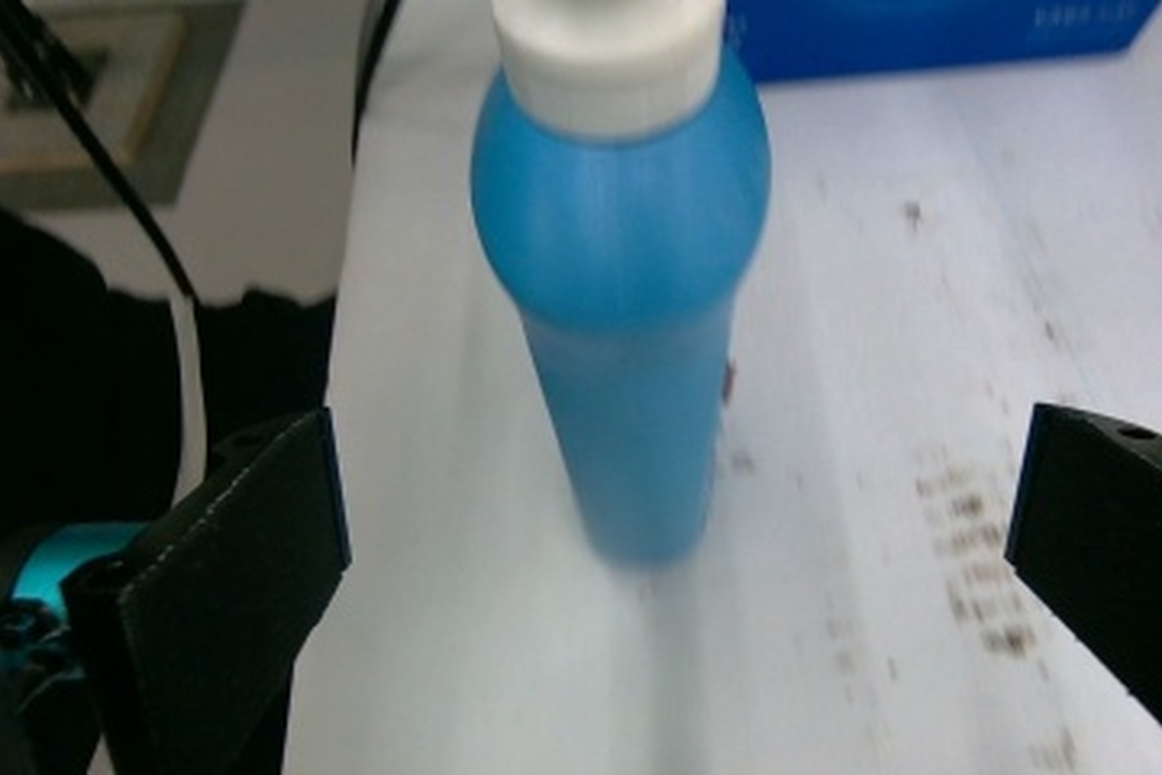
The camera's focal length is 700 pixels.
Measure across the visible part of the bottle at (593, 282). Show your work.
Physical span ≈ 3.8 cm
Endpoints: (501, 282), (737, 282)
Span in pixels = 737 − 501 = 236 px
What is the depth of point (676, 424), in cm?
15.7
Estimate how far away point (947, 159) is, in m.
0.322
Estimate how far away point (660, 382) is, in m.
0.137
